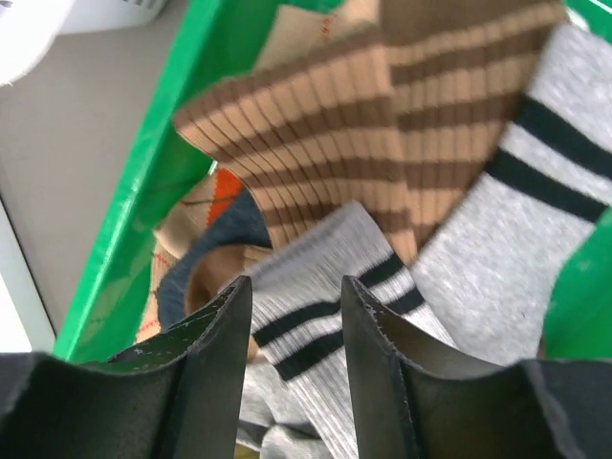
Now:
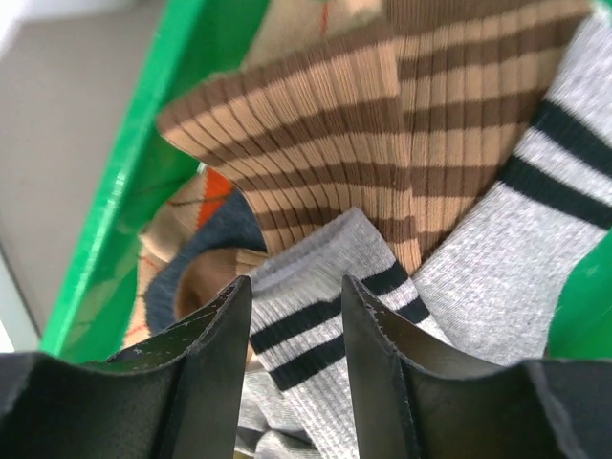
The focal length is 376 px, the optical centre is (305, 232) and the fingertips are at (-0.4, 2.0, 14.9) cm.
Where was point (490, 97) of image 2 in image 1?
[477, 97]
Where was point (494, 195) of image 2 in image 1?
[483, 187]
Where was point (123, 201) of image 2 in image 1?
[140, 196]
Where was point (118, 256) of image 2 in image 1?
[133, 254]
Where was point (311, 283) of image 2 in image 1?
[314, 275]
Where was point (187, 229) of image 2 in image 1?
[198, 228]
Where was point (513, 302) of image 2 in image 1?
[507, 293]
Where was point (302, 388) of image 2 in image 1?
[306, 378]
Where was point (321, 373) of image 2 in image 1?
[324, 363]
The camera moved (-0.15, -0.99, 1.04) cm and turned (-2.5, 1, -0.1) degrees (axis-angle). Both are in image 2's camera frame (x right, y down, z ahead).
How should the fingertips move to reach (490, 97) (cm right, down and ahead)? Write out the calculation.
In image 1: (477, 97)
Lens distortion: small
Without the rotation = (477, 97) rotated by (2.5, -1, 0.1) degrees = (472, 80)
Disparity in x = 472 - 490 = -18 px
Pixels from centre = 472 - 305 = 167 px
Depth = (focal length · move right - pixels from centre · move ahead) / disparity = (376 · (-0.15) - 167 · 1.04) / (-18) = (-56.4 - 173.68) / (-18) = -230.08 / (-18) = 12.8 cm
Right of the camera = (x - centre x) · depth / focal length = (490 - 305) · 12.8 / 376 = 6.3 cm
Down from the camera = (y - centre y) · depth / focal length = (97 - 232) · 12.8 / 376 = -4.6 cm
Offset = (right, down, depth) - fingertips = (6.3, -4.6, 12.8) - (-0.4, 2.0, 14.9) = (6.7, -6.6, -2.1) cm
Would closing now pinch that exact spot? no
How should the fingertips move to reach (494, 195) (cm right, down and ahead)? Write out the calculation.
In image 1: (483, 187)
Lens distortion: small
Without the rotation = (483, 187) rotated by (2.5, -1, 0.1) degrees = (476, 171)
Disparity in y = 171 - 195 = -24 px
Pixels from centre = 171 - 232 = -61 px
Depth = (focal length · move down - pixels from centre · move ahead) / disparity = (376 · (-0.99) - (-61) · 1.04) / (-24) = (-372.24 - (-63.44)) / (-24) = -308.8 / (-24) = 12.9 cm
Right of the camera = (x - centre x) · depth / focal length = (494 - 305) · 12.9 / 376 = 6.5 cm
Down from the camera = (y - centre y) · depth / focal length = (195 - 232) · 12.9 / 376 = -1.3 cm
Offset = (right, down, depth) - fingertips = (6.5, -1.3, 12.9) - (-0.4, 2.0, 14.9) = (6.9, -3.3, -2.0) cm
Would closing now pinch that exact spot? no
